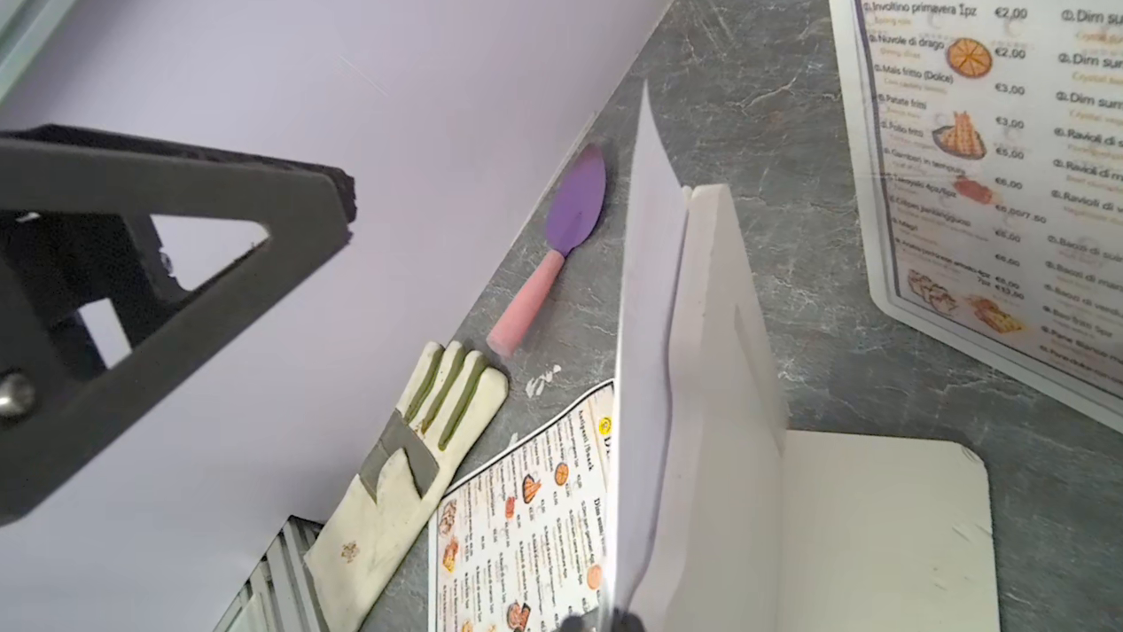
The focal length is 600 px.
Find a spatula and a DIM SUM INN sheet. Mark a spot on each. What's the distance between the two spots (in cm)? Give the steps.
Spatula: at (580, 198), depth ≈ 55.7 cm
DIM SUM INN sheet: at (520, 519), depth ≈ 44.2 cm
Difference across the image ≈ 24.7 cm
Depth difference = 55.7 - 44.2 = 11.5 cm
Total distance = sqrt(difference across the image^2 + depth difference^2) = sqrt(24.7^2 + 11.5^2) = 27.2 cm
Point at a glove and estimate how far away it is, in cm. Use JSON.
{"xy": [456, 390], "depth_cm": 53.8}
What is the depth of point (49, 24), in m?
0.402
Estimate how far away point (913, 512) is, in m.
0.281
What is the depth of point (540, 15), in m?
0.607
